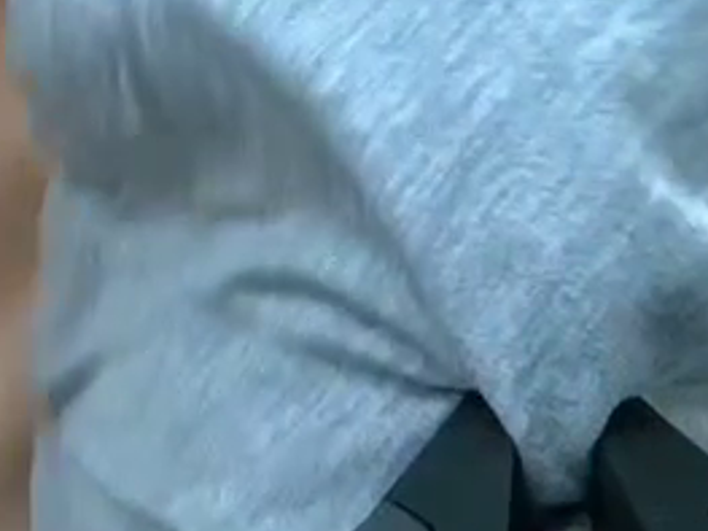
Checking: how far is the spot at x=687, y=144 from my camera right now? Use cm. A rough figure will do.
11
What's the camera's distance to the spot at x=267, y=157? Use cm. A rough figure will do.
13
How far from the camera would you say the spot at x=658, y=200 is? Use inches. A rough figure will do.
4
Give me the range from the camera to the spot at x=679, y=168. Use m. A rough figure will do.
0.11
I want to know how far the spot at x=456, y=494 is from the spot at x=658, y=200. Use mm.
46
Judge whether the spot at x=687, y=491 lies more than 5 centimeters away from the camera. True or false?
true
